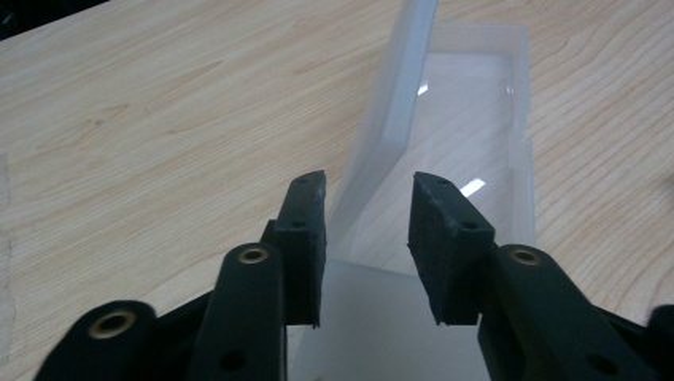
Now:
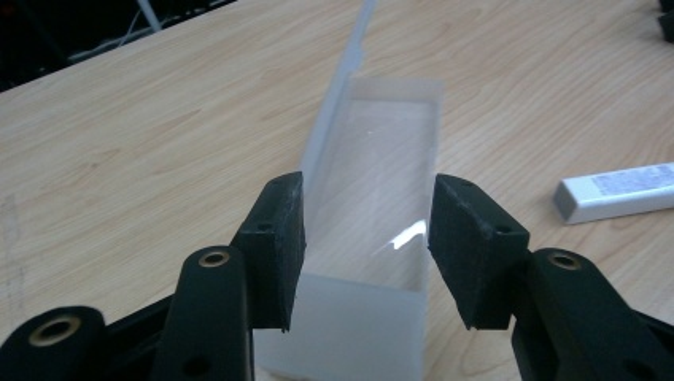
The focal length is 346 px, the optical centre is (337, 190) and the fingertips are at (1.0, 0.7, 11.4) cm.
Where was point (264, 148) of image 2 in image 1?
[299, 106]
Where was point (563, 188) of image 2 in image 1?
out of view
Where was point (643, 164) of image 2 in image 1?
out of view
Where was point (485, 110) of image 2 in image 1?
[578, 65]
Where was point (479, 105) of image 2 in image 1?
[569, 59]
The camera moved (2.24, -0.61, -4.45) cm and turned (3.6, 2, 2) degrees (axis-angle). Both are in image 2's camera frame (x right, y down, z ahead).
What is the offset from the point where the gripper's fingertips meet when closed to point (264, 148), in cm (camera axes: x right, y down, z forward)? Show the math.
Same point in image 1: (299, 106)
Lens distortion: small
With the camera's turn undone = (299, 106) rotated by (-3.6, -2, -2) degrees = (285, 130)
Disparity in x = 285 - 264 = 21 px
Pixels from centre = 285 - 337 = -52 px
Depth = (focal length * move right - pixels from centre * move ahead) / disparity = (346 * 2.24 - (-52) * (-4.45)) / 21 = (775.04 - 231.4) / 21 = 543.64 / 21 = 25.9 cm
Right of the camera = (x - centre x) * depth / focal length = (264 - 337) * 25.9 / 346 = -5.5 cm
Down from the camera = (y - centre y) * depth / focal length = (148 - 190) * 25.9 / 346 = -3.1 cm
From the fingertips = (right, down, depth) - fingertips = (-5.5, -3.1, 25.9) - (1.0, 0.7, 11.4) = (-6.5, -3.8, 14.5) cm
If I closed now, would that point be between the fingertips? no
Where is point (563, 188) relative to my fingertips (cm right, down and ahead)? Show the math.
Same point in image 1: out of view, so can't triangulate
Depth ~ 18.5 cm
Right of the camera = (x - centre x) * depth / focal length = (563 - 337) * 18.5 / 346 = 12.1 cm
Down from the camera = (y - centre y) * depth / focal length = (188 - 190) * 18.5 / 346 = -0.1 cm
From the fingertips = (right, down, depth) - fingertips = (12.1, -0.1, 18.5) - (1.0, 0.7, 11.4) = (11.1, -0.8, 7.1) cm
If I closed now, would that point be between the fingertips? no
